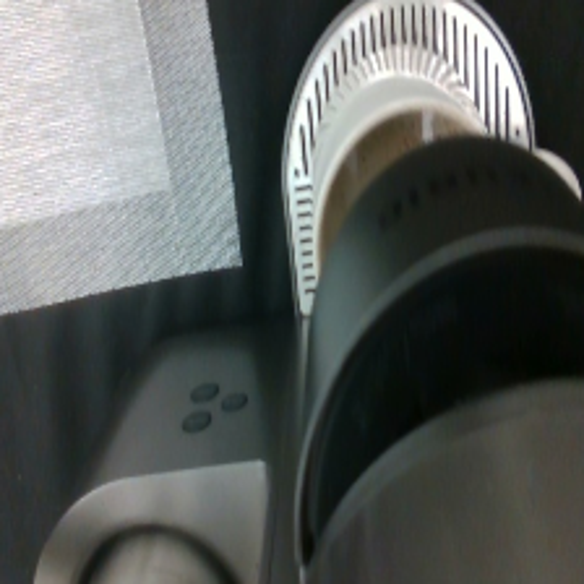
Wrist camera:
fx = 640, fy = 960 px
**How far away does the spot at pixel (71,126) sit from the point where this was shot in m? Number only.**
0.417

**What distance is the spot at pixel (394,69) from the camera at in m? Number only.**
0.353

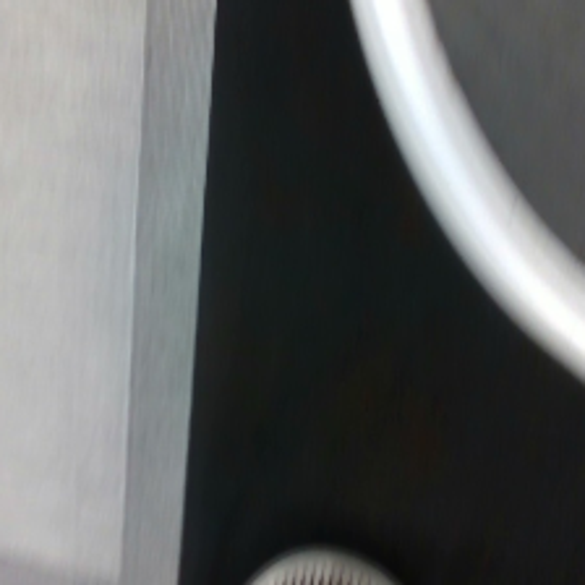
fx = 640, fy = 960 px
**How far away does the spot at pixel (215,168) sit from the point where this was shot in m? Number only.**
0.388

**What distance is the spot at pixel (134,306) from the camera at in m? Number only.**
0.412

